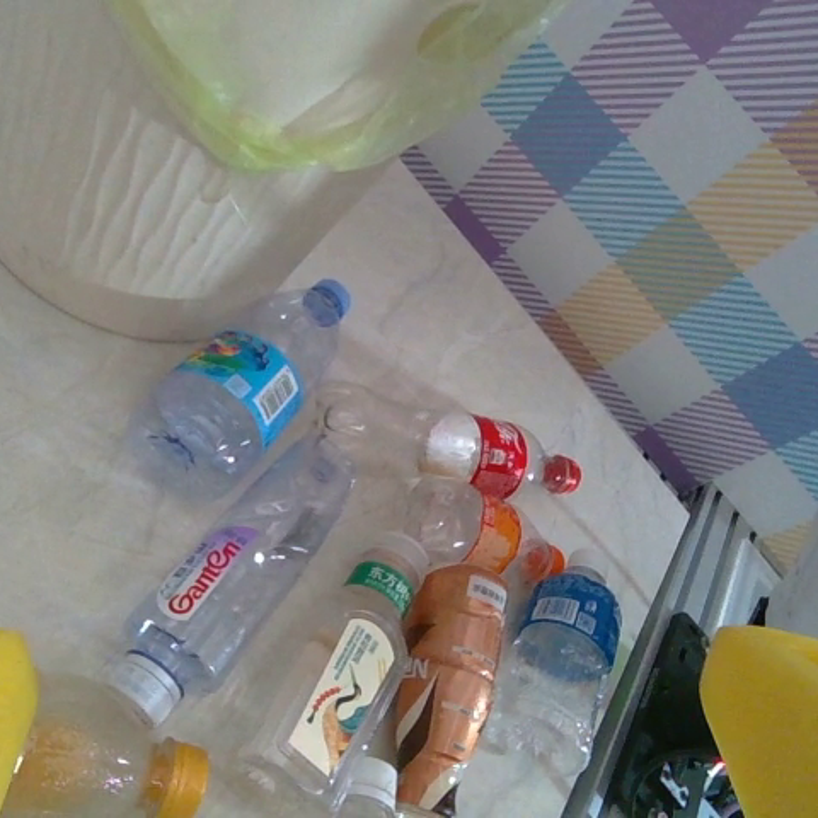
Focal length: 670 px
Q1. Should the photographer's focus distance for the red label at pixel (501, 467) be set farther or nearer compared with that for the white cap at pixel (138, 677)?
A1. farther

Q2. For the white cap at pixel (138, 677) to come late in a sideways sweep across the picture, which side should the sweep start on, right or left?
A2. right

Q3. Cutting away the image from the top down, is the red label at pixel (501, 467) gone before the white cap at pixel (138, 677)?
A3. yes

Q4. To narrow the gap between the white cap at pixel (138, 677) and the red label at pixel (501, 467) by nudging only the red label at pixel (501, 467), which side of the red label at pixel (501, 467) do you touch, left or right, in the camera's view?
A4. right

